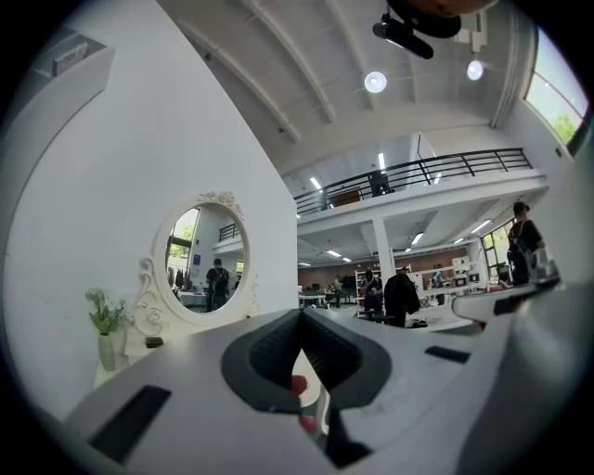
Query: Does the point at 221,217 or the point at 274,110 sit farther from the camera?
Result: The point at 274,110
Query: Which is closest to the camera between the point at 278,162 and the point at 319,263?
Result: The point at 278,162
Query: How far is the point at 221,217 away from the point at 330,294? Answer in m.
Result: About 6.99 metres
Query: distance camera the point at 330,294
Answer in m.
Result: About 6.70 metres
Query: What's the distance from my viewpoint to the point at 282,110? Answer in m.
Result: About 3.45 metres
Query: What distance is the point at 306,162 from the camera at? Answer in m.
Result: About 4.39 metres
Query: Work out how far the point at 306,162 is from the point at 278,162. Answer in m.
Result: About 1.13 metres
